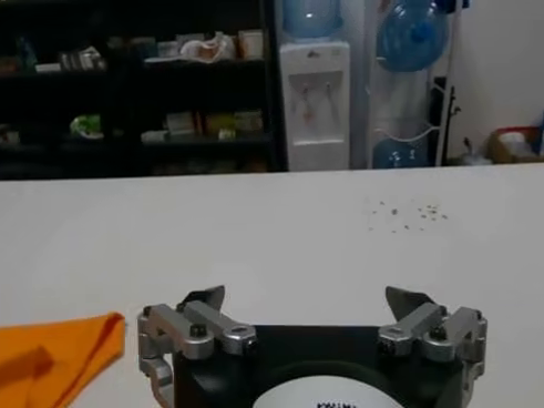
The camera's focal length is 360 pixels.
**Question:** How far is the point at [516, 129] from me, looking through this camera in inches? Number only.
**Answer:** 75.4

**Question:** How far is the point at [501, 344] from me, looking through this camera in inches? Number only.
**Answer:** 12.6

**Question:** How far is the point at [533, 242] from me, looking through this camera in inches? Number only.
**Answer:** 17.2

**Question:** How far is the point at [481, 292] from me, looking through this camera in inches? Number only.
**Answer:** 14.8

**Question:** How far is the point at [125, 234] from me, looking through this camera in inches? Number only.
**Answer:** 21.8

